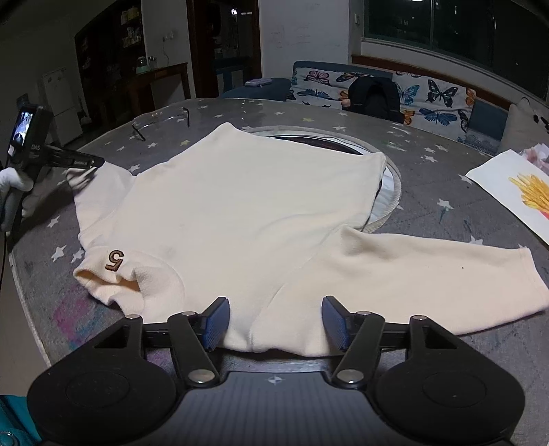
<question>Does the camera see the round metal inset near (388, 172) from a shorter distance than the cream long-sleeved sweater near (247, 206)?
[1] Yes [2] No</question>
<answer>2</answer>
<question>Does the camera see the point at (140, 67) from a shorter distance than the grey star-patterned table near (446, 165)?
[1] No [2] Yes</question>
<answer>1</answer>
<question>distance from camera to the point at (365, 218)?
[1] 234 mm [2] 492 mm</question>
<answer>1</answer>
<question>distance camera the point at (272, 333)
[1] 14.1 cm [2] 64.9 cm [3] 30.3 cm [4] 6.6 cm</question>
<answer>1</answer>
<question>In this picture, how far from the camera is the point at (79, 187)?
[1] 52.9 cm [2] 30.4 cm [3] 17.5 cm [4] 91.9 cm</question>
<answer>2</answer>
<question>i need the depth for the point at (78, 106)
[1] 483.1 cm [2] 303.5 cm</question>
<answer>2</answer>
